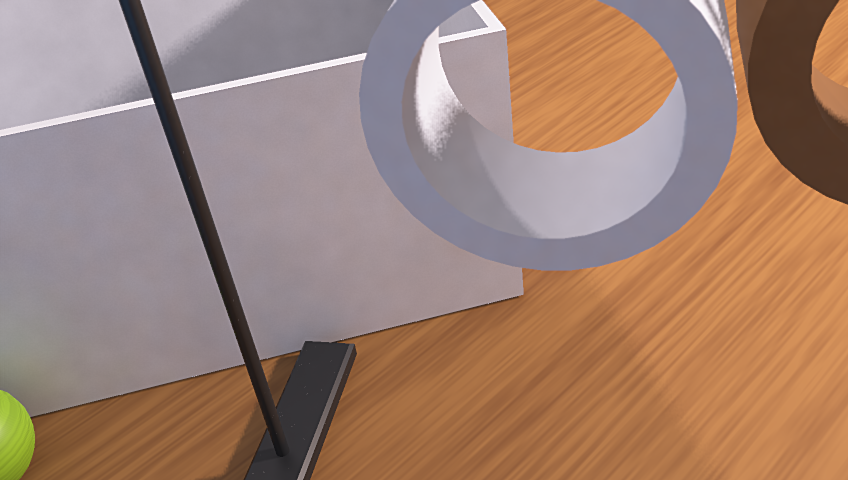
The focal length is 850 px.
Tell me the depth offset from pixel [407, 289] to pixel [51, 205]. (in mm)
-80 millimetres

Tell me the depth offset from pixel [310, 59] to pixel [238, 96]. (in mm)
-308 millimetres

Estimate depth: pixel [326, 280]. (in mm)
473 millimetres

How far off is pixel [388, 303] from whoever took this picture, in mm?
493 millimetres

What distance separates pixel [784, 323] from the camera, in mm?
471 millimetres

